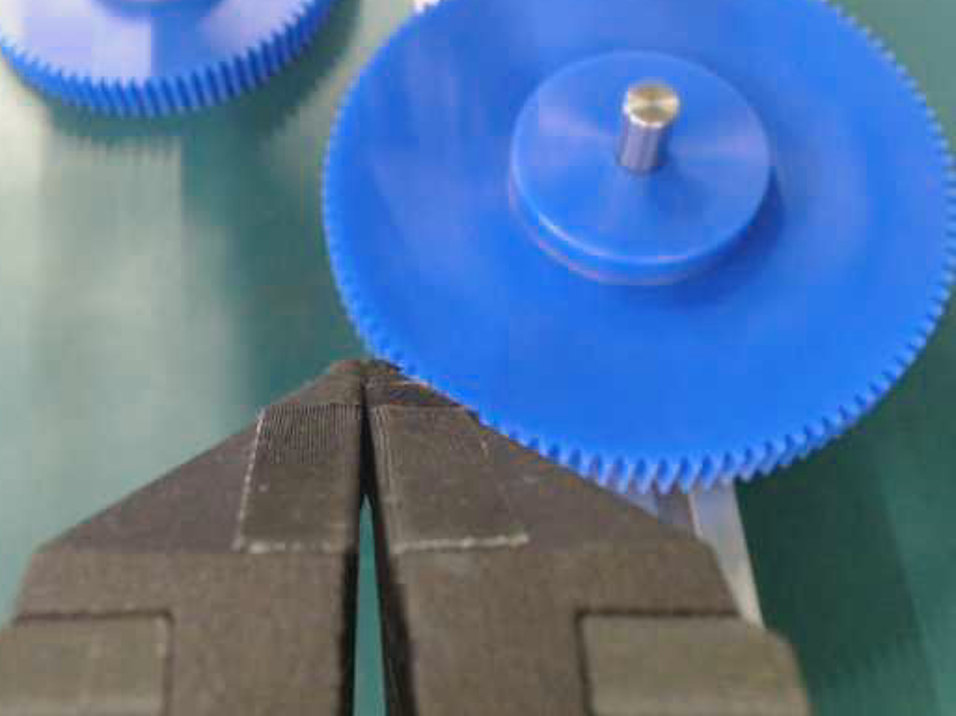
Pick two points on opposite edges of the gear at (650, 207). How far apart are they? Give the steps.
True span ≈ 14.5 cm
Opposite edges: (386, 43), (905, 367)
Apparent span = √((905 − 386)² + (367 − 43)²) = 612 px
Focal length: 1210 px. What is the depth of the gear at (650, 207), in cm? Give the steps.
Depth = focal length × true span ÷ apparent span = 1210 × 14.5 ÷ 612 = 28.7 cm
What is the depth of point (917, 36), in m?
0.362
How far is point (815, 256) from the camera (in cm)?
27.5
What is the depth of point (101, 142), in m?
0.367
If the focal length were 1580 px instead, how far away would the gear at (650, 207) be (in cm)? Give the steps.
Depth = focal length × true span ÷ apparent span = 1580 × 14.5 ÷ 612 = 37.4 cm
